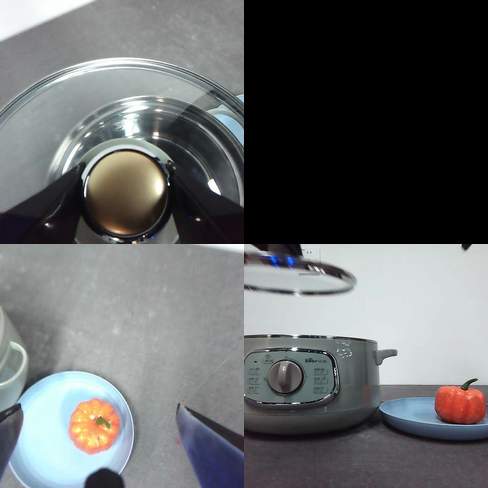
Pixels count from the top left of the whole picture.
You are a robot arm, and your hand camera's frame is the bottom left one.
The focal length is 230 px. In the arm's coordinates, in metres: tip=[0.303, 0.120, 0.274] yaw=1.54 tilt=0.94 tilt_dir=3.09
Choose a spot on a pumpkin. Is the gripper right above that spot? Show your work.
Pumpkin: at (94, 425)
Where the gripper would land: (93, 473)
Offset right in the picture: about -0.002 m
Offset up in the picture: about 0.056 m
Picture right, in the arm's axes = (cos(yaw), sin(yaw)) = (cos(1.54), sin(1.54)) = (0.031, 1.000)
Picture up, in the arm's axes = (-sin(yaw), cos(yaw)) = (-1.000, 0.031)
Move = offset right * picture right + offset up * picture up = -0.002 * (0.031, 1.000) + 0.056 * (-1.000, 0.031) = (-0.056, 0.000) m
Target = tip + move = (0.303, 0.120) + (-0.056, 0.000) = (0.247, 0.120) m
Length of the move = sqrt((-0.056)^2 + 0.000^2) = 0.056 m
Lined up (within 0.02 m)? 0.056 >= 0.02, so no
